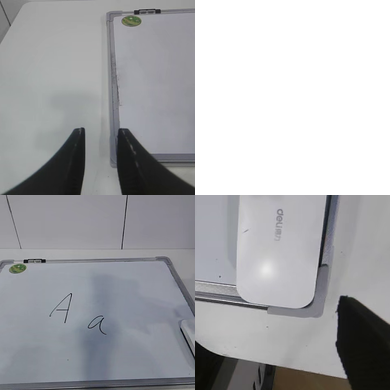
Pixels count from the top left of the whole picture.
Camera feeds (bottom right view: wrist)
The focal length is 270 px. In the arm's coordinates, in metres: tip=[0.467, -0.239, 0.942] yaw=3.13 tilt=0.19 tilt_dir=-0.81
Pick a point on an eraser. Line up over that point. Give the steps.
Eraser: pixel (281, 217)
Going straight down, the gripper lands at: (271, 259)
Gap right in the image: about 0.007 m
Gap up in the image: about 0.030 m
Image right, in the arm's axes = (cos(yaw), sin(yaw)) = (cos(3.13), sin(3.13)) = (-1.000, 0.012)
Image up, in the arm's axes = (-sin(yaw), cos(yaw)) = (-0.012, -1.000)
Move = gap right * image right + gap up * image up = 0.007 * (-1.000, 0.012) + 0.030 * (-0.012, -1.000) = (-0.007, -0.030) m
Target = tip + move = (0.467, -0.239) + (-0.007, -0.030) = (0.460, -0.269) m
Length of the move = sqrt((-0.007)^2 + (-0.030)^2) = 0.031 m
Lined up before moving (within 0.02 m)? 0.031 >= 0.02, so no
